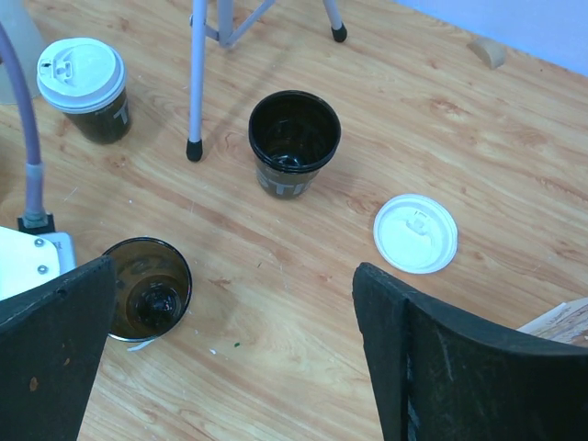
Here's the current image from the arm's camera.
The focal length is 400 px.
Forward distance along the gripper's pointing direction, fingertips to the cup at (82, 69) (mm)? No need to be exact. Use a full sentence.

Along where the gripper points, the separation between its tips and the cup at (82, 69) is 293 mm.

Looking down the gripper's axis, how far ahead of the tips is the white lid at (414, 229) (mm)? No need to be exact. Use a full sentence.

In the pointing direction, the distance still to close between the jaws and the white lid at (414, 229) is 198 mm.

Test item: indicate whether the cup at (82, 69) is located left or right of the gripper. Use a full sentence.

Relative to my fingers, the cup at (82, 69) is on my left.

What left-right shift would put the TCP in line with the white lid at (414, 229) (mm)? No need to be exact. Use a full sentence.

Measured sideways from the fingers, the position of the white lid at (414, 229) is 194 mm right.

